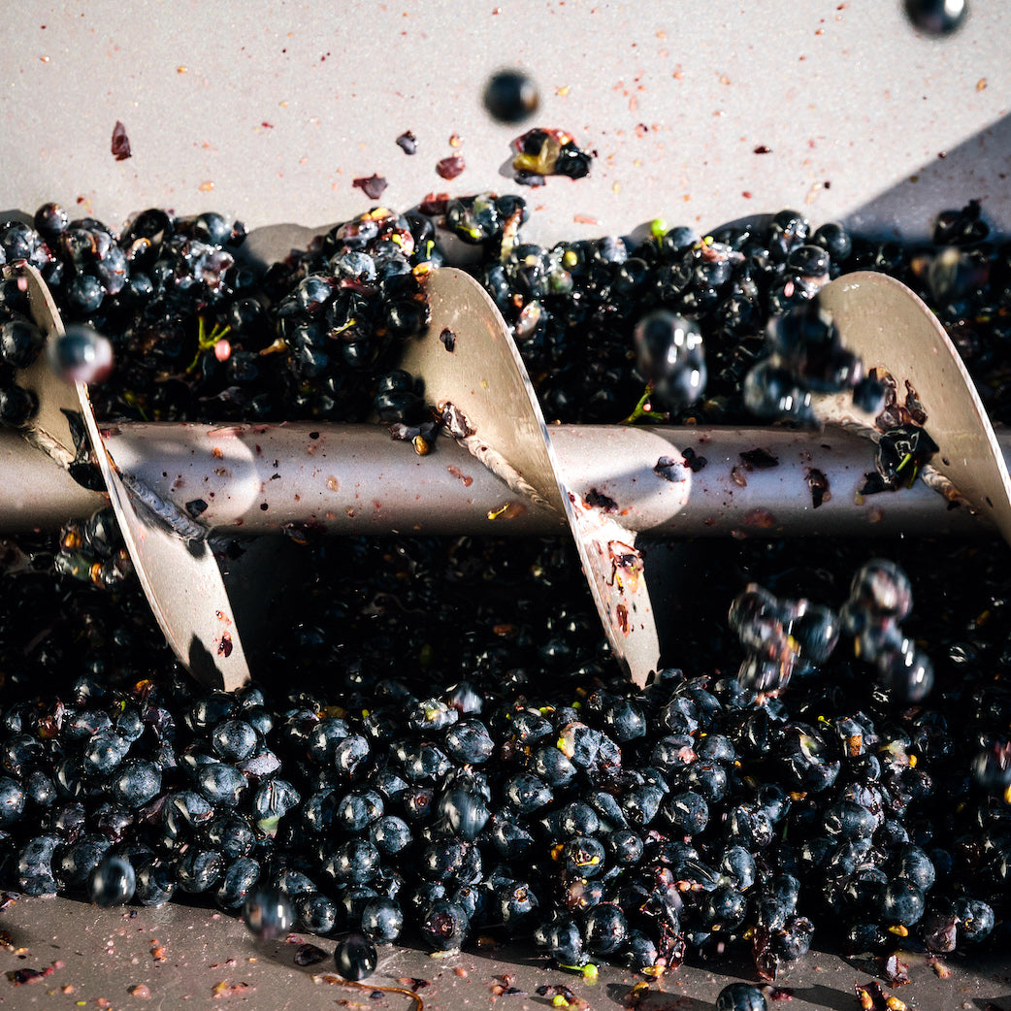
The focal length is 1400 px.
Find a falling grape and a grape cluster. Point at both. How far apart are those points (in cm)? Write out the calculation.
Falling grape: at (81, 355), depth ≈ 34.0 cm
Grape cluster: at (885, 630), depth ≈ 34.6 cm
Difference in the image plane ≈ 20.9 cm
Depth difference = 34.6 - 34.0 = 0.6 cm
Total distance = √(difference in the image plane² + depth difference²) = √(20.9² + 0.6²) = 20.9 cm
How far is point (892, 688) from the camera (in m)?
0.352
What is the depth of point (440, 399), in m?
0.364
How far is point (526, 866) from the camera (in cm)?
33.3
